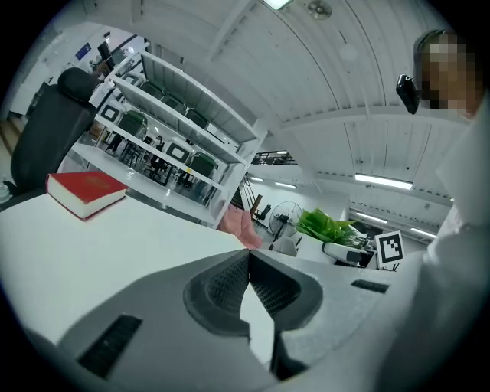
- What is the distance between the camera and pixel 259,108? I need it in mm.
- It's roughly 1880 millimetres from the lens.
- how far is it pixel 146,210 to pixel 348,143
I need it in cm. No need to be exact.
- ~287 centimetres
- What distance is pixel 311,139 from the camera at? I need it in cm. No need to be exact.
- The depth is 220 centimetres.
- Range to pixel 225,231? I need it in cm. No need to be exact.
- It's about 143 centimetres away.
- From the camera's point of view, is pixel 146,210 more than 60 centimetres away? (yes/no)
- No.
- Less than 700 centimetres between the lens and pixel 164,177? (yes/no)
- Yes.
